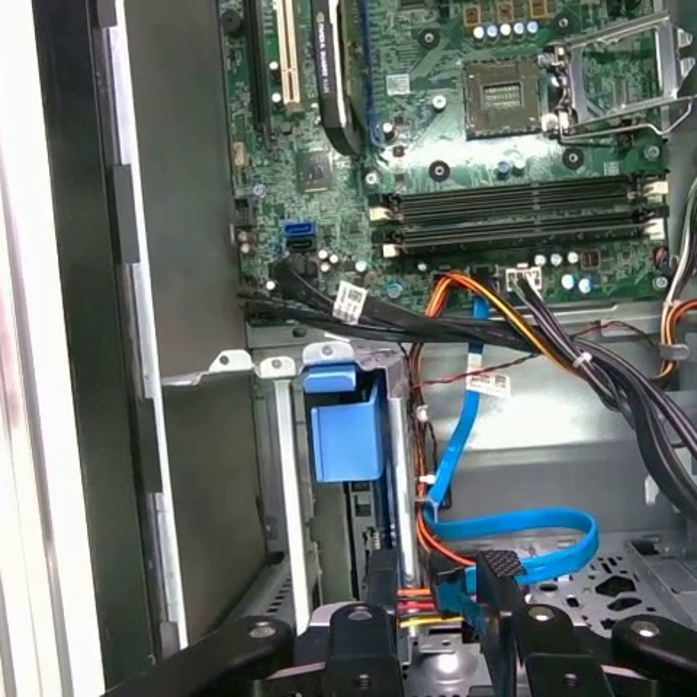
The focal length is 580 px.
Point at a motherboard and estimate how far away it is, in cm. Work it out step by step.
Location: (401, 159)
Edges: (231, 154), (664, 154)
Size in pixels = 664 - 231 = 433 px
Physical size: about 24.6 cm
Depth = focal length * physical size / size in pixels = 580 * 24.6 / 433 = 33.0 cm
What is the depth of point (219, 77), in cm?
32.9
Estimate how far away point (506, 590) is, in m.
0.133
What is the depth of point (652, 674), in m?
0.102
